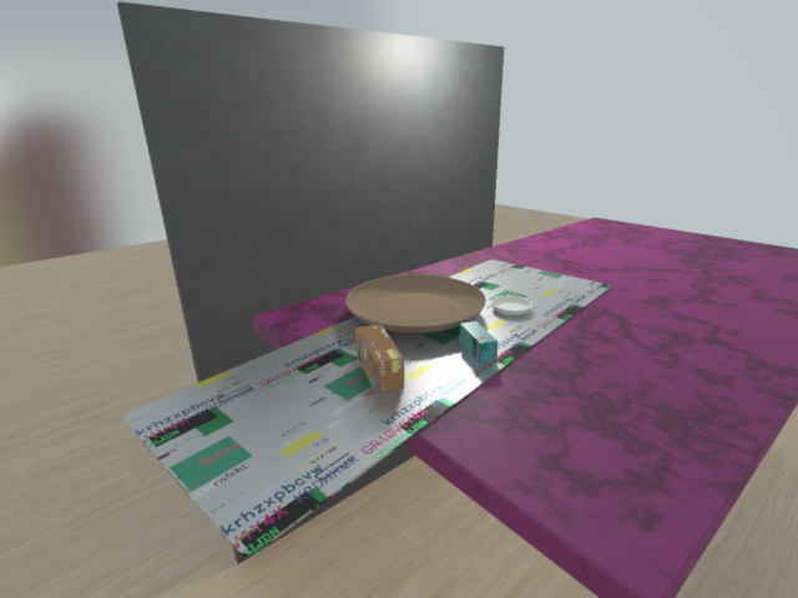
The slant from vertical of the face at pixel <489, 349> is 1°.
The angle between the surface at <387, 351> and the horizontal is 0°.
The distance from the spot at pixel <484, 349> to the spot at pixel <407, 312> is 165 mm.
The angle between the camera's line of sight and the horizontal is 22°.
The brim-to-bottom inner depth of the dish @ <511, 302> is 8 mm.
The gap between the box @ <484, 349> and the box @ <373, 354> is 97 mm.
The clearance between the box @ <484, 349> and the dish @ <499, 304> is 87 mm.
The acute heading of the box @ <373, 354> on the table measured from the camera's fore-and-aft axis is 17°.
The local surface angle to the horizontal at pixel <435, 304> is 0°.
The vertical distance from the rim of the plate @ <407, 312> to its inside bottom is 21 mm.
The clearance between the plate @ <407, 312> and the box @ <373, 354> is 23 mm.
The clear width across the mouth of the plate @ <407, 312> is 194 mm.
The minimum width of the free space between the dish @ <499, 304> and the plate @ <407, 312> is 17 mm.
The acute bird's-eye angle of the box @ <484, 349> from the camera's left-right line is 74°.
